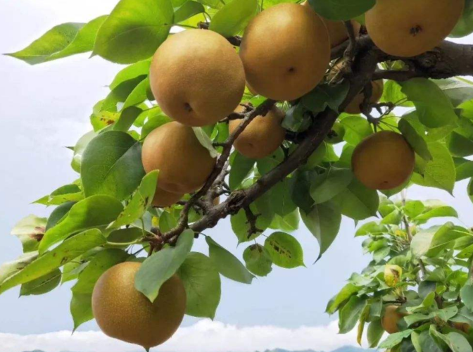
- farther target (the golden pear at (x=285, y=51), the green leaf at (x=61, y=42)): The green leaf.
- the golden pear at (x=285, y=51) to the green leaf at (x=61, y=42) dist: 254 millimetres.
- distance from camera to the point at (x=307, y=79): 715 millimetres.
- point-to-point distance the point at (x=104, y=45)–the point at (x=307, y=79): 193 millimetres.
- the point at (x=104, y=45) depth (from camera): 741 millimetres.
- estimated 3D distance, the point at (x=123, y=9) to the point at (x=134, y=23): 19 millimetres.
